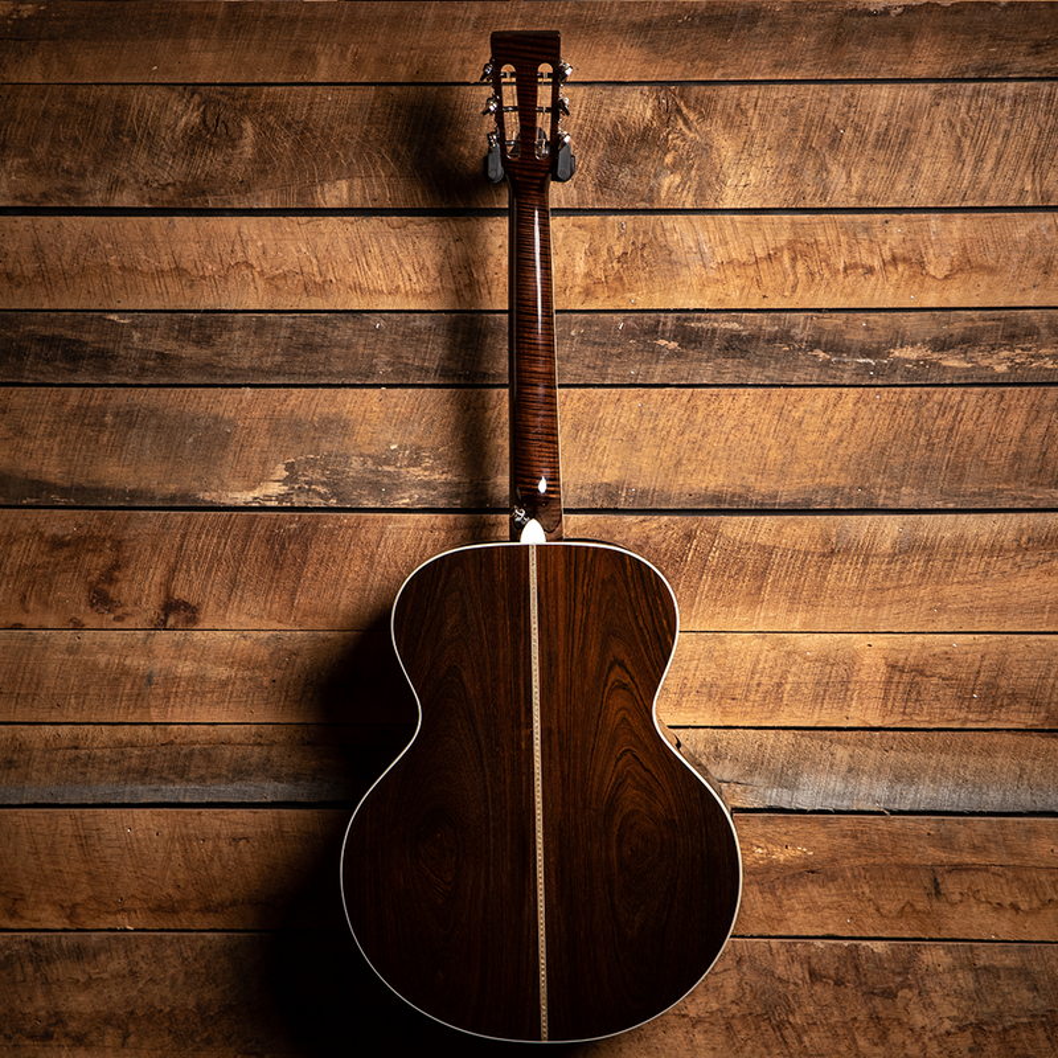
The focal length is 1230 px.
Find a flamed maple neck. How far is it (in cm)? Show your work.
Location: (532, 262)
Edge pixels: (524, 36), (548, 536)
Apparent size = sqrt((548 - 524)^2 + (536 - 36)^2) = 501 px
Physical size ≈ 55.2 cm
Distance = focal length * physical size / apparent size = 1230 * 55.2 / 501 = 135.5 cm
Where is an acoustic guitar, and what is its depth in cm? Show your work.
Location: (540, 724)
Edge pixels: (524, 33), (548, 1033)
Apparent size = sqrt((548 - 524)^2 + (1033 - 33)^2) = 1000 px
Physical size ≈ 104.9 cm
Distance = focal length * physical size / apparent size = 1230 * 104.9 / 1000 = 129.0 cm
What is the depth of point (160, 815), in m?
1.490
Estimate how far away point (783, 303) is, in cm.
150.5
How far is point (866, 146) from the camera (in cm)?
150.4
